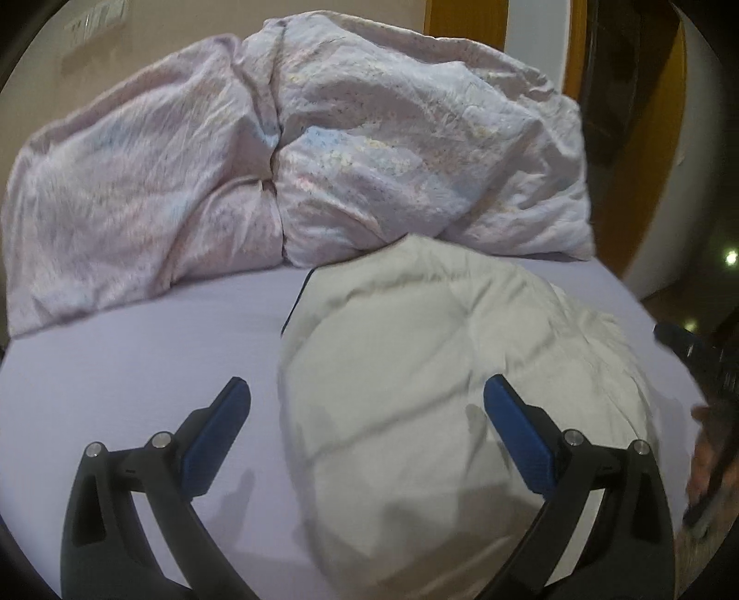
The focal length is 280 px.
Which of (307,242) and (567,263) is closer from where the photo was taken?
(307,242)

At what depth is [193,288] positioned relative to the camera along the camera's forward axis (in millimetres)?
298

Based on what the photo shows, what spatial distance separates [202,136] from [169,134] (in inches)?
1.79

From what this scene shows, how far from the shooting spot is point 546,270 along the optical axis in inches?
15.51

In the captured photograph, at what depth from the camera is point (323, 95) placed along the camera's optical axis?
0.272 m

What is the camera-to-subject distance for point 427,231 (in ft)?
1.176

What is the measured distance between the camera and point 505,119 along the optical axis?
293 mm

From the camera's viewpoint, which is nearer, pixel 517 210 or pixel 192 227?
pixel 192 227

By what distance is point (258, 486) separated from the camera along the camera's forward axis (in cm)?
13.8

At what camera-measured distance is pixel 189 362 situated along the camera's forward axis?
20.8 centimetres

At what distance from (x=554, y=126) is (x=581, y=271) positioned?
267 mm

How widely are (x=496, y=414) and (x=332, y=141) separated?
0.324 metres

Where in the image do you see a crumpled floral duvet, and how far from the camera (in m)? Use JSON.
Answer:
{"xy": [324, 162], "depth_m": 0.296}

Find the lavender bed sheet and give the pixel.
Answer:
(116, 369)

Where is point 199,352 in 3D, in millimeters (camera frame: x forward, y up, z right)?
(216, -45, -149)

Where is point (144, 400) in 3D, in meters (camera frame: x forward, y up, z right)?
(0.172, -0.083, -0.187)

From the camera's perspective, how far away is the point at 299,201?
1.008ft

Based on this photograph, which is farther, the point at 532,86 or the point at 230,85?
the point at 532,86

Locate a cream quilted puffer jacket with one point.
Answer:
(439, 369)
